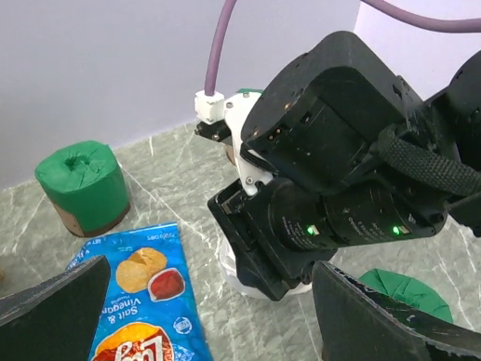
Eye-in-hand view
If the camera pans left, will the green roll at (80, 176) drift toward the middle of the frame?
yes
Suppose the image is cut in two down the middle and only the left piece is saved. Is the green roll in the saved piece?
yes
